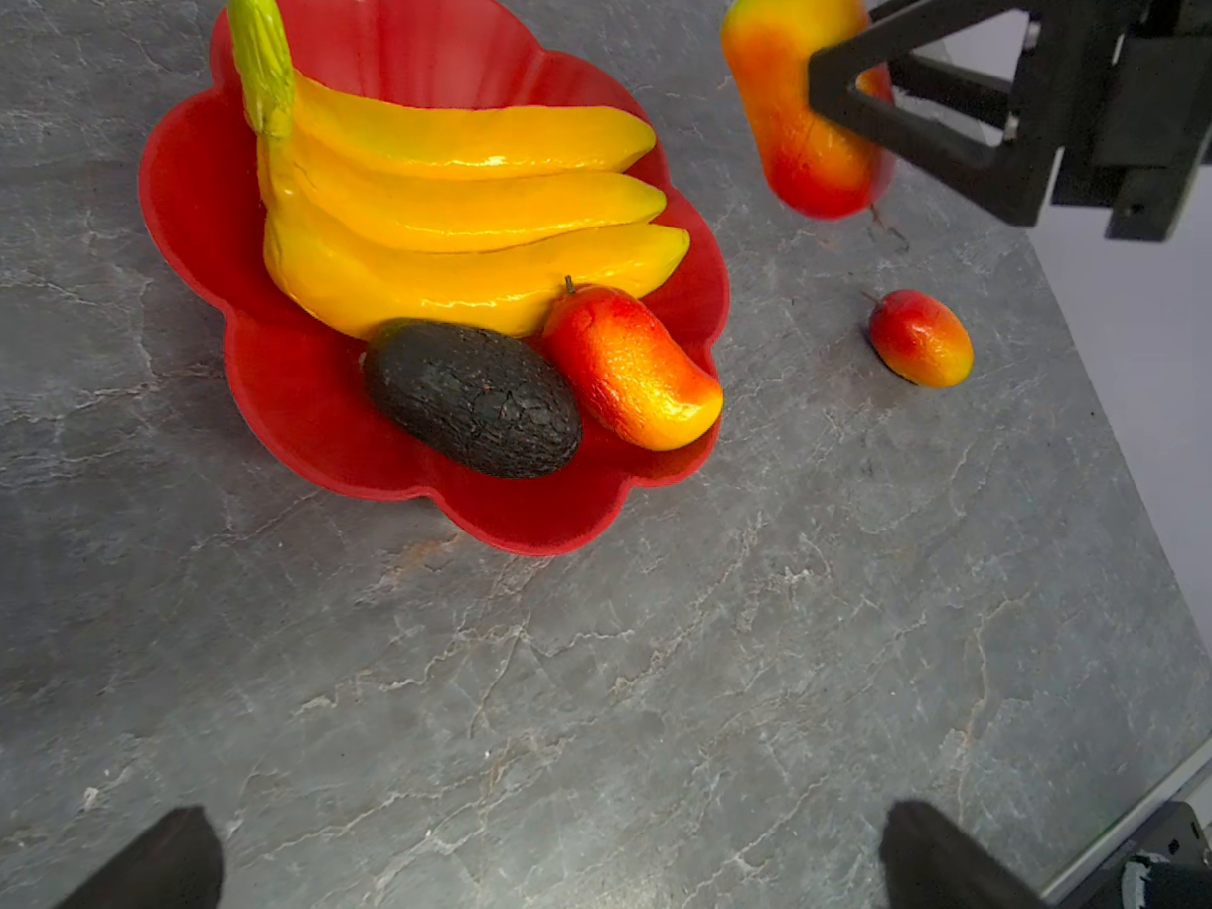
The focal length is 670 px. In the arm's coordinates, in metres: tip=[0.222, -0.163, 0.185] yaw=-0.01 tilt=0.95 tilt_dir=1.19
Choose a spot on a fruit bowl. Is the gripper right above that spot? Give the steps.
Fruit bowl: at (421, 43)
Going straight down, the gripper lands at: (304, 803)
Gap right in the image ≈ 0.009 m
Gap up in the image ≈ 0.308 m
Image right, in the arm's axes = (cos(yaw), sin(yaw)) = (cos(-0.01), sin(-0.01)) = (1.000, -0.010)
Image up, in the arm's axes = (-sin(yaw), cos(yaw)) = (0.010, 1.000)
Move = gap right × image right + gap up × image up = 0.009 × (1.000, -0.010) + 0.308 × (0.010, 1.000) = (0.012, 0.308) m
New position = tip + move = (0.222, -0.163) + (0.012, 0.308) = (0.234, 0.145) m
Distance to move = √(0.012² + 0.308²) = 0.308 m
Lined up (within 0.02 m)? 0.308 ≥ 0.02, so no
